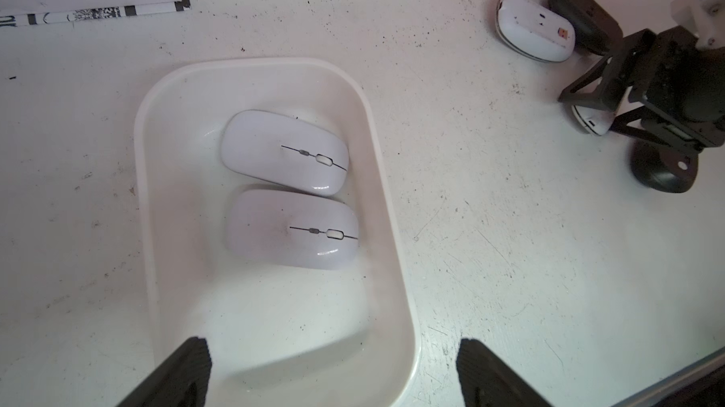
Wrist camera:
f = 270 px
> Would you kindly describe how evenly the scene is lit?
Unevenly, with darker edges
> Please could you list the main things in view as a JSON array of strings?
["white tray", "white computer mice", "black computer mice", "black gripper fingers", "black mechanical part", "white marker pen", "white tabletop"]
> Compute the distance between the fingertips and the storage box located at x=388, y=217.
I estimate 11.4 cm.
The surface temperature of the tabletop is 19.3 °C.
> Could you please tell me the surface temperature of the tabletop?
The surface temperature of the tabletop is 19.3 °C.
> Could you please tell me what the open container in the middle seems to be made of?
Smooth plastic
